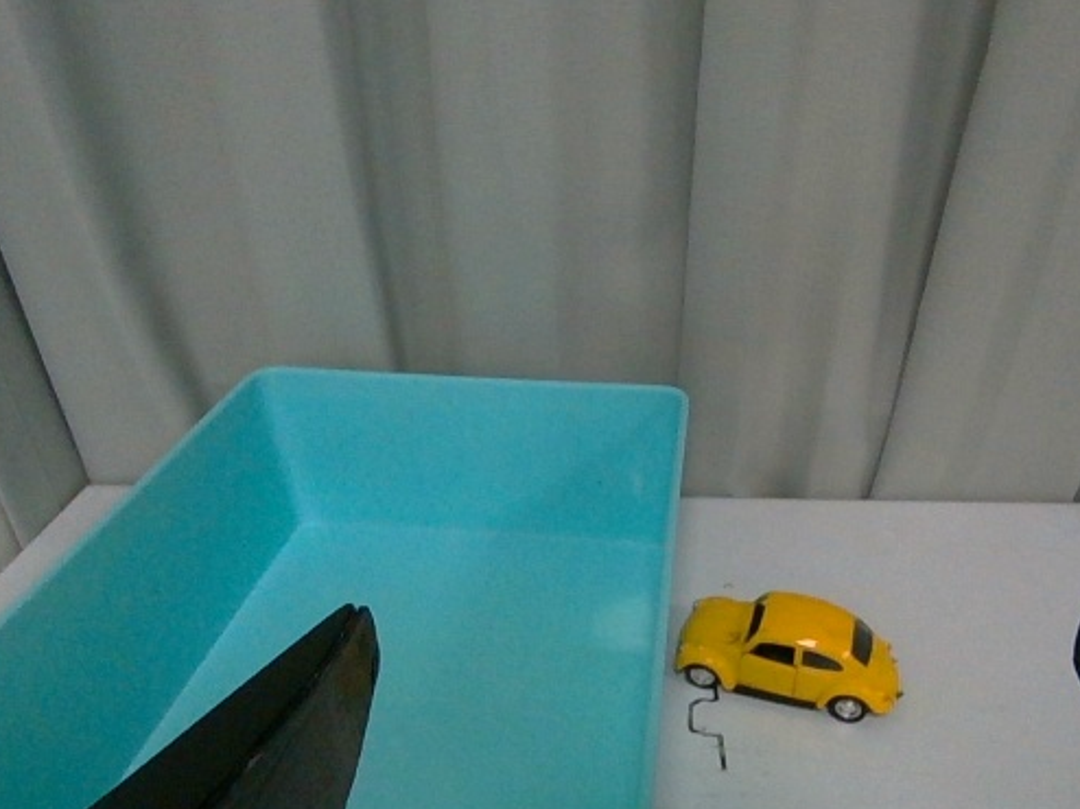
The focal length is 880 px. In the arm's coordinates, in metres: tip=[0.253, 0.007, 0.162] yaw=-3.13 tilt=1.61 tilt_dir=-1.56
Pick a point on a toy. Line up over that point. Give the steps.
Toy: at (790, 652)
Spot straight below the gripper: below the picture
Error right in the picture ≈ 0.068 m
Error up in the picture ≈ 0.226 m
Picture right, in the arm's axes = (cos(yaw), sin(yaw)) = (cos(-3.13), sin(-3.13)) = (-1.000, -0.012)
Picture up, in the arm's axes = (-sin(yaw), cos(yaw)) = (0.012, -1.000)
Move = error right * picture right + error up * picture up = 0.068 * (-1.000, -0.012) + 0.226 * (0.012, -1.000) = (-0.065, -0.227) m
Target = tip + move = (0.253, 0.007) + (-0.065, -0.227) = (0.188, -0.220) m
Length of the move = sqrt((-0.065)^2 + (-0.227)^2) = 0.236 m
Lined up before the move (within 0.02 m)? 0.236 >= 0.02, so no
